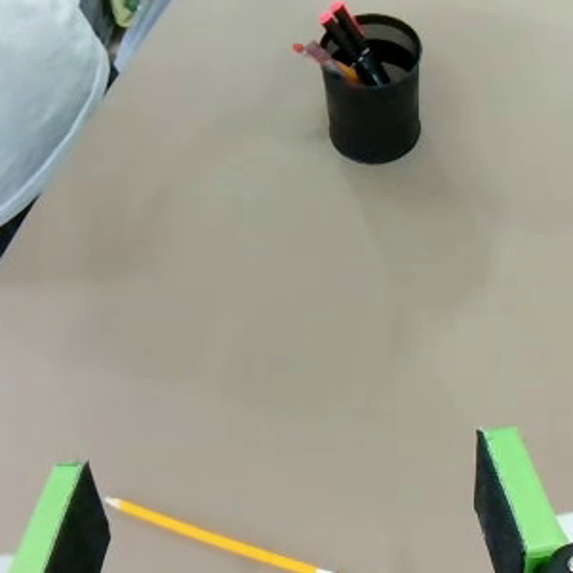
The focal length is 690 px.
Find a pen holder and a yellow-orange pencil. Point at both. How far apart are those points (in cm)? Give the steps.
Pen holder: at (374, 118), depth: about 54.1 cm
Yellow-orange pencil: at (124, 505), depth: about 48.3 cm
Difference in the image plane: about 35.1 cm
Depth difference = 54.1 - 48.3 = 5.8 cm
Total distance = sqrt(difference in the image plane^2 + depth difference^2) = sqrt(35.1^2 + 5.8^2) = 35.6 cm
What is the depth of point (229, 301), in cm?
55.3
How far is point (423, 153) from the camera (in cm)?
59.0
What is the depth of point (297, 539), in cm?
46.0
